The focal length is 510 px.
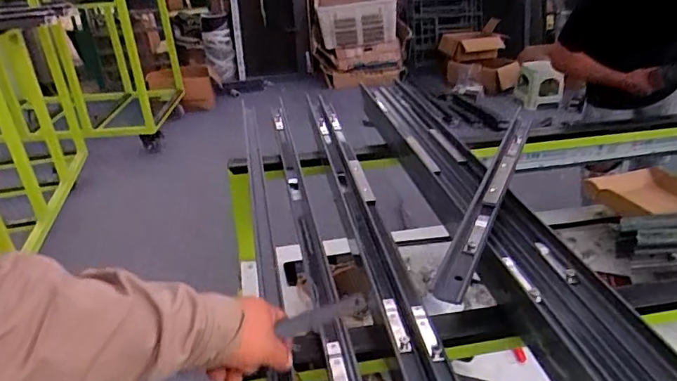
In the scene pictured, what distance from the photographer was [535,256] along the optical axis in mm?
680

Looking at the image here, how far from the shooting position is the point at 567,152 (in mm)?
1237

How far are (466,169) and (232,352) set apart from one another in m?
0.60

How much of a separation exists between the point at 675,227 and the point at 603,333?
0.54 m

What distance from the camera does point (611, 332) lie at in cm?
55.5

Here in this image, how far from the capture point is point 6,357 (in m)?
0.34

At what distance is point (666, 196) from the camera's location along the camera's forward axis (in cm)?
118.3

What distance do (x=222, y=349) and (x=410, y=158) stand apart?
726 millimetres

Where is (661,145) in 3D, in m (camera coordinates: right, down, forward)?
(0.784, -0.110, 1.247)

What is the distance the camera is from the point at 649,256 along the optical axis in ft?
2.93

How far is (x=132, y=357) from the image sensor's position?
0.40m

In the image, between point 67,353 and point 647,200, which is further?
point 647,200

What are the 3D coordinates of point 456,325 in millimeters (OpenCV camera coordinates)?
(150, 170, 652)

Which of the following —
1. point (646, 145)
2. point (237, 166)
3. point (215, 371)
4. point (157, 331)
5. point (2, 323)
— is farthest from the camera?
point (646, 145)

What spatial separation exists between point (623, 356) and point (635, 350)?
1.3 cm

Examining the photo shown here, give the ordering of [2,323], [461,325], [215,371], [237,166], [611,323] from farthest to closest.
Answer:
[237,166] → [461,325] → [611,323] → [215,371] → [2,323]

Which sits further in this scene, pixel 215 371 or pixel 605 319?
pixel 605 319

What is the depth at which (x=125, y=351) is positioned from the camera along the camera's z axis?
1.287 ft

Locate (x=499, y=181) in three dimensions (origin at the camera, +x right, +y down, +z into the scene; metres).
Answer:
(0.237, -0.014, 0.757)

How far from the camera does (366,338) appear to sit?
2.097 feet

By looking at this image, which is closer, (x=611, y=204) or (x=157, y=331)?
(x=157, y=331)

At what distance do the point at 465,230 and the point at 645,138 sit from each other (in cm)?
84.1

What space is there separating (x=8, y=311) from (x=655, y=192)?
4.168ft
